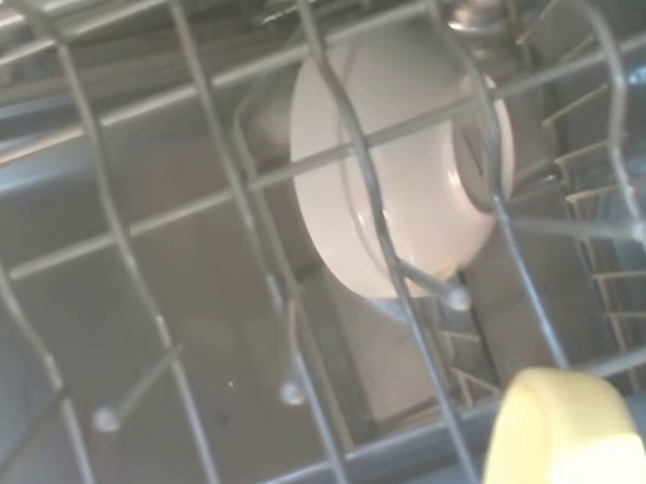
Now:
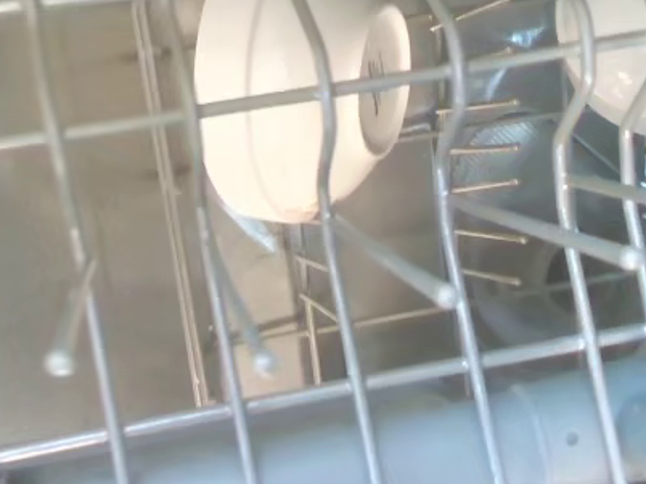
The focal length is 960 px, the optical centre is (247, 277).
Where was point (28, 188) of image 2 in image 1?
[164, 311]
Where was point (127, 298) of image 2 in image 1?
[276, 399]
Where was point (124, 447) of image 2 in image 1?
out of view
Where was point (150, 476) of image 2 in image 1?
out of view
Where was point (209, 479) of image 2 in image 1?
out of view
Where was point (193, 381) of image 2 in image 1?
hidden
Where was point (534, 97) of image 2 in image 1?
out of view
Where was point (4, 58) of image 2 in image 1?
[123, 197]
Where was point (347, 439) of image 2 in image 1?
[453, 477]
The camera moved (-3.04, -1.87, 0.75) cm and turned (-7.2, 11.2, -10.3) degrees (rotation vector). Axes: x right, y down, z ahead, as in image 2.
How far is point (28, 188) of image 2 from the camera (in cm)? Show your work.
Same point in image 1: (164, 311)
Lens distortion: small
With the camera's turn undone = (164, 311) rotated by (7.2, -11.2, 10.3) degrees = (-25, 156)
Disparity in x = -25 - 28 = -53 px
Pixels from centre = -25 - 247 = -272 px
Depth = (focal length · move right - pixels from centre · move ahead) / disparity = (960 · (-3.04) - (-272) · 0.75) / (-53) = (-2918.4 - (-204)) / (-53) = -2714.4 / (-53) = 51.2 cm
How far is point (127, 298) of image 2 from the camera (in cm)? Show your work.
Same point in image 1: (276, 399)
Lens distortion: small
With the camera's turn undone = (276, 399) rotated by (7.2, -11.2, 10.3) degrees = (76, 265)
Disparity in x = 76 - 127 = -51 px
Pixels from centre = 76 - 247 = -171 px
Depth = (focal length · move right - pixels from centre · move ahead) / disparity = (960 · (-3.04) - (-171) · 0.75) / (-51) = (-2918.4 - (-128.25)) / (-51) = -2790.15 / (-51) = 54.7 cm
